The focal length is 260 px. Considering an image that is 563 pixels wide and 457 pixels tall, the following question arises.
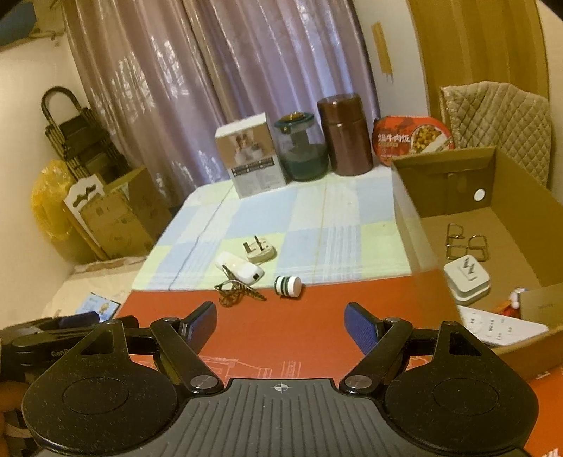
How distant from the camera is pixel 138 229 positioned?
3.902 ft

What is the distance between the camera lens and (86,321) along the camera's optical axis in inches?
9.34

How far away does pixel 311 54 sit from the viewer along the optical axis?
114.6cm

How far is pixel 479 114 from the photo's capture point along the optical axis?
19.48 inches

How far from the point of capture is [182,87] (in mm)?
1363

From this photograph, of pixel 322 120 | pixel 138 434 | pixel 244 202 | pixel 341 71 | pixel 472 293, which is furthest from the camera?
pixel 341 71

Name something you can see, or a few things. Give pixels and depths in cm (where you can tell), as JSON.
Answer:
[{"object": "white charger", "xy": [466, 280], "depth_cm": 28.5}, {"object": "box", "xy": [500, 225], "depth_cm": 35.5}, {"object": "remote", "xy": [500, 329]}, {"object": "wire rack", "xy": [466, 243]}]

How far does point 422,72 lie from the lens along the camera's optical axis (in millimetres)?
526

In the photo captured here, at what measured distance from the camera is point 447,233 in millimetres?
393

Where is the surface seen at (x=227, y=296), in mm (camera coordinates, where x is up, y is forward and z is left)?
(-91, 441, 90)

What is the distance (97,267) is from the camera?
128.3 cm

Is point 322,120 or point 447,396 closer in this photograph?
point 447,396

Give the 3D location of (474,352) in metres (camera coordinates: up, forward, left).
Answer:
(-0.035, 0.062, -0.062)

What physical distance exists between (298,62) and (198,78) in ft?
1.987

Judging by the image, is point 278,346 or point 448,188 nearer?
point 278,346

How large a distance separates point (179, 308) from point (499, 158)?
2.105 feet

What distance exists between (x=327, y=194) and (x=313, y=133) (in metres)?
0.162

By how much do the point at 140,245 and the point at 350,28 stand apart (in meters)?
1.620
